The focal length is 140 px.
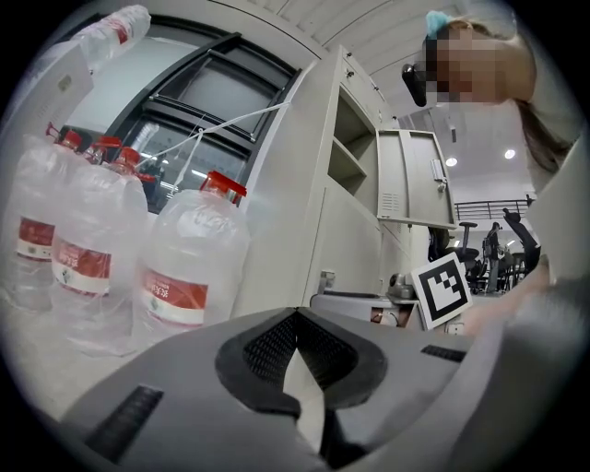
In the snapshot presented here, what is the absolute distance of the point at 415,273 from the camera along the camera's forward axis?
0.119 meters

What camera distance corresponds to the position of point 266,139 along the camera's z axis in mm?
864

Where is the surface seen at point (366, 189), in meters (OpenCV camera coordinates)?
(0.261, -0.174, 0.471)

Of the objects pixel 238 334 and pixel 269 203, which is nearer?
pixel 238 334

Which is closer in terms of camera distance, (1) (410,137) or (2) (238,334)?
(2) (238,334)

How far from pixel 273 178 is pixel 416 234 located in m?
0.990

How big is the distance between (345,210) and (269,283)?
21.1 cm

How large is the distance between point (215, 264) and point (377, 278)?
17.50 inches

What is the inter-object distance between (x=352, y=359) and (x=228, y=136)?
1.134 meters

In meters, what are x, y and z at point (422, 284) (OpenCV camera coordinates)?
(0.131, 0.050, 0.111)

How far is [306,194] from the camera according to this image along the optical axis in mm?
233

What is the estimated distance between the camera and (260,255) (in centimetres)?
31.4

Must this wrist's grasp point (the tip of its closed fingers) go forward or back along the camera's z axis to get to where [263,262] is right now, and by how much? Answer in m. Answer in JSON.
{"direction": "forward", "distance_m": 0.185}

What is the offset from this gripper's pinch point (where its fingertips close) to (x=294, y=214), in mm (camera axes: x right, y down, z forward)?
(-11, -92, 136)

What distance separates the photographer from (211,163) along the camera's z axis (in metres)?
0.796

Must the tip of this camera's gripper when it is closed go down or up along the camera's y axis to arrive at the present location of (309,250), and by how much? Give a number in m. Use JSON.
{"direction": "up", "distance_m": 0.031}

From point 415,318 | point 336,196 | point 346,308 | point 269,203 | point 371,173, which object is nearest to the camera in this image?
point 415,318

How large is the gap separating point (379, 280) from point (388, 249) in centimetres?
12.6

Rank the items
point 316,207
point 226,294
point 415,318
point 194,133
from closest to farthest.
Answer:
point 415,318, point 316,207, point 226,294, point 194,133

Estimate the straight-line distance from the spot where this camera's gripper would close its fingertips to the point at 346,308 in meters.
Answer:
0.069

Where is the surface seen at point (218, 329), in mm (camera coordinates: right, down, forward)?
(-43, 52, 63)

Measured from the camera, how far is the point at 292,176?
0.981 ft

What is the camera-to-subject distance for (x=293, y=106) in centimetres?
56.8

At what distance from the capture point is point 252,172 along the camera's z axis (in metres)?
0.824

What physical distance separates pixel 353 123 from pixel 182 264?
765mm

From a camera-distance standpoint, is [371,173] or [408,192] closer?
[408,192]

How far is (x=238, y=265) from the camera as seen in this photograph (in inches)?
12.83
